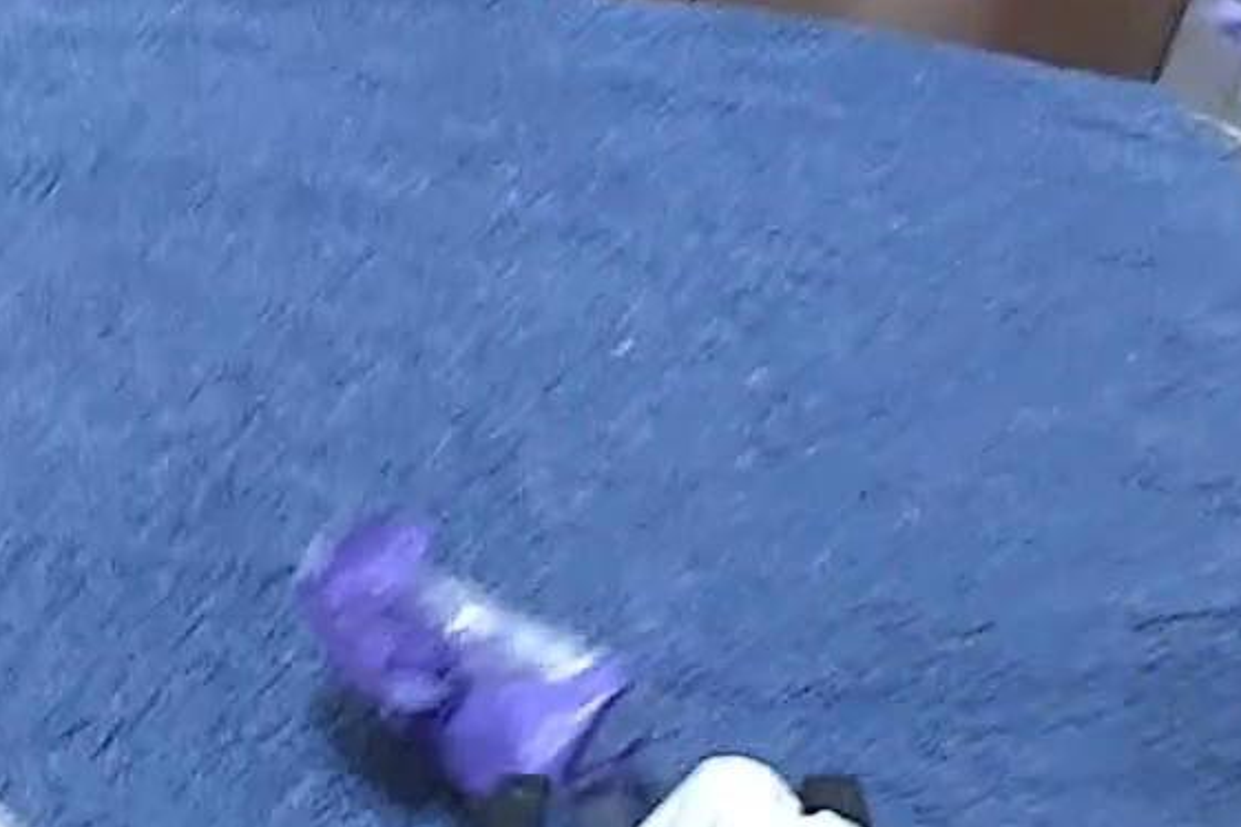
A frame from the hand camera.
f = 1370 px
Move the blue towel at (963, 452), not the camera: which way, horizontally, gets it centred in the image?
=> left
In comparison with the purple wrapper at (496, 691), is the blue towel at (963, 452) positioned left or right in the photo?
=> right
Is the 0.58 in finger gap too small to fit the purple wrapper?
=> yes
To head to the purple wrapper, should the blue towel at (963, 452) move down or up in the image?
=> down
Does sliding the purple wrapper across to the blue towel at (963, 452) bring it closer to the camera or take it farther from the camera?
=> farther
